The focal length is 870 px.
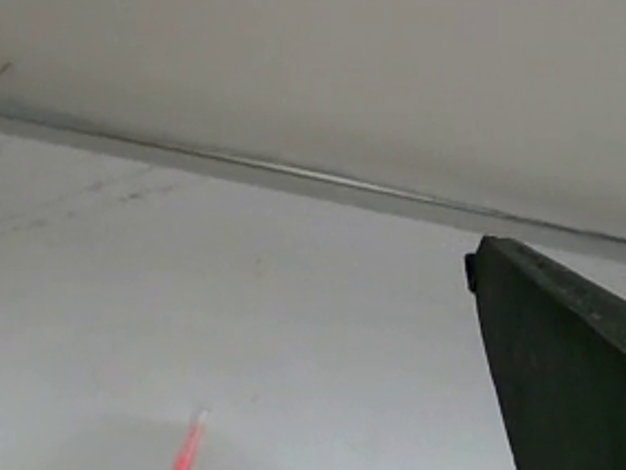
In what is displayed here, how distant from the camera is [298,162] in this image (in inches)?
25.63

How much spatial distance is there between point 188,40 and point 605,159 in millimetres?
304

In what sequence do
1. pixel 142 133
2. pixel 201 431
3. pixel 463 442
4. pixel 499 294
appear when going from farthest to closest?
pixel 142 133
pixel 463 442
pixel 201 431
pixel 499 294

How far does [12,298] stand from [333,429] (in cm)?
21.3

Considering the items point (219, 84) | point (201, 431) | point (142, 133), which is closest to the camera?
point (201, 431)

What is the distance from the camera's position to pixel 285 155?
64.9cm

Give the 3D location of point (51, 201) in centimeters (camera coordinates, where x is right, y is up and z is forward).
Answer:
(-17.7, 2.3, 57.4)

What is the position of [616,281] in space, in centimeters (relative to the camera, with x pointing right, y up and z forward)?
(22.2, -3.3, 65.6)

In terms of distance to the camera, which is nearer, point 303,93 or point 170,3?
point 170,3

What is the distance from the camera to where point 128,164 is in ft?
1.992

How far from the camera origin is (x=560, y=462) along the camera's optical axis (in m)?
0.116

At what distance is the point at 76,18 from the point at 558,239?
390 millimetres

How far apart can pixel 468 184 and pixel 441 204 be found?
0.025 m

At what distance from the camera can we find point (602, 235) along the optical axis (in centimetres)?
68.5

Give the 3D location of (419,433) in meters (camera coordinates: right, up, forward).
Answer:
(0.065, -0.121, 0.548)

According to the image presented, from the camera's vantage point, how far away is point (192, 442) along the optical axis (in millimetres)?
509

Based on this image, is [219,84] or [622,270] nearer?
[219,84]

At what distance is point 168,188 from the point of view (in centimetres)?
60.3

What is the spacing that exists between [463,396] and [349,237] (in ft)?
0.434

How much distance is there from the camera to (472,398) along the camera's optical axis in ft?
1.876

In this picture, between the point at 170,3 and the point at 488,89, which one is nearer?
the point at 170,3

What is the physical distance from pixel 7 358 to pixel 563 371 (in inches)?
17.71

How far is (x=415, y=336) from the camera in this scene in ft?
1.924
